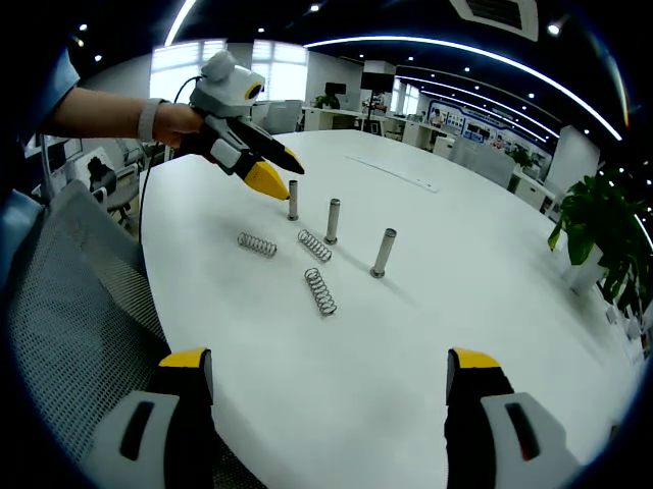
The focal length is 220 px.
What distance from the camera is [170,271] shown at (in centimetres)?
21.1

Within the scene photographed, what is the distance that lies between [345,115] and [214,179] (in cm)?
410.2

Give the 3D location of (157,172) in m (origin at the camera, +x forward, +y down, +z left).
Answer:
(0.481, -0.252, 0.544)

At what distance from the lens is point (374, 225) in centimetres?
32.7

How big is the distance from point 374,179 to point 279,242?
0.325 meters

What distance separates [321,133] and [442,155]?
202.6cm

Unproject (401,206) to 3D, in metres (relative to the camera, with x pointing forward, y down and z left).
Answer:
(0.395, -0.090, -0.137)

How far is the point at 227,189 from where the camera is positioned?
38.4cm

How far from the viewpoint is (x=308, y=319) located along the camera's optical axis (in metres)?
0.193

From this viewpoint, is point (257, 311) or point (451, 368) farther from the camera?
point (257, 311)

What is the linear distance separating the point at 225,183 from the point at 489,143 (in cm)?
731.1

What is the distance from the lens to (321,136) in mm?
905

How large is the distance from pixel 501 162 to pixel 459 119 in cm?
620.9

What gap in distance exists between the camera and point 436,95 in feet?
16.728

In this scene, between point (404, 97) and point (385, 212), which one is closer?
point (385, 212)

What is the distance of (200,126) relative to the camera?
179 mm

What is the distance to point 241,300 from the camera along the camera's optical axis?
0.199 m

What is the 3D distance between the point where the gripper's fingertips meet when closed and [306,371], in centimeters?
5.0

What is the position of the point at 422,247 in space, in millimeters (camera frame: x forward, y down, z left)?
(299, -8, -137)

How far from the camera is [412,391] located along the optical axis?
0.142 metres

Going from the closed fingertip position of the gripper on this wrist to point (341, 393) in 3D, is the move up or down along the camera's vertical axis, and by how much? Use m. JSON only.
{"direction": "down", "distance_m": 0.048}

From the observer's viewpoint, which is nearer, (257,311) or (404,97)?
(257,311)

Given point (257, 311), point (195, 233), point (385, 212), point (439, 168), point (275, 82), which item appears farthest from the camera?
point (275, 82)

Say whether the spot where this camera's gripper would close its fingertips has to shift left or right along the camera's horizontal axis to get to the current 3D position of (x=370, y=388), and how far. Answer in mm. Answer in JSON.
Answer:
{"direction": "right", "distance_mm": 28}

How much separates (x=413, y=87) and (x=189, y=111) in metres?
7.878

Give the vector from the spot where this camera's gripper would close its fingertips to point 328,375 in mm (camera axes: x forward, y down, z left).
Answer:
(27, 37, 6)

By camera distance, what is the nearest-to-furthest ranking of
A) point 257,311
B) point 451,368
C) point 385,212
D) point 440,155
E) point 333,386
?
point 451,368
point 333,386
point 257,311
point 385,212
point 440,155
